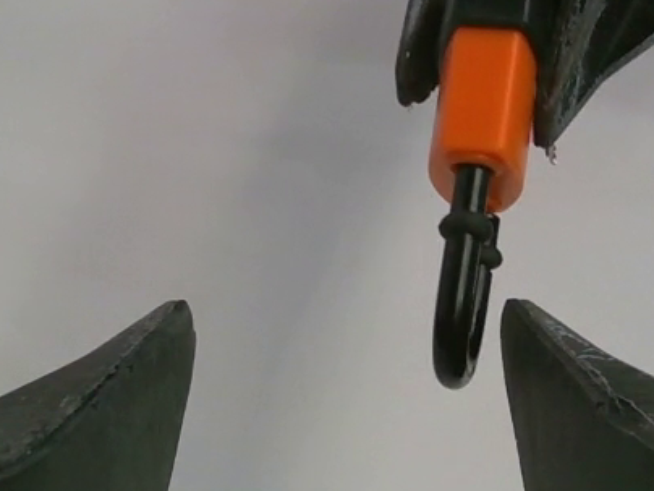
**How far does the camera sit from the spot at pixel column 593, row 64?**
15.1 centimeters.

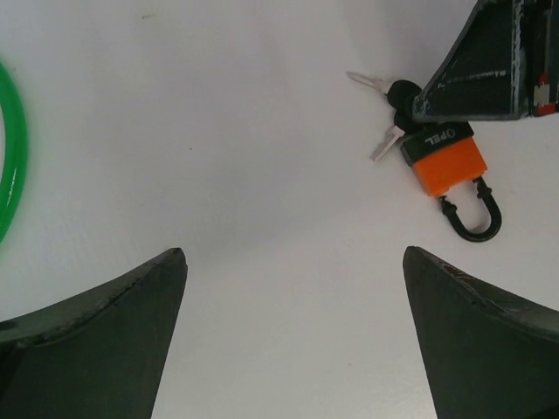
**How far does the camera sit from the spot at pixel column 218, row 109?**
27.7 centimeters.

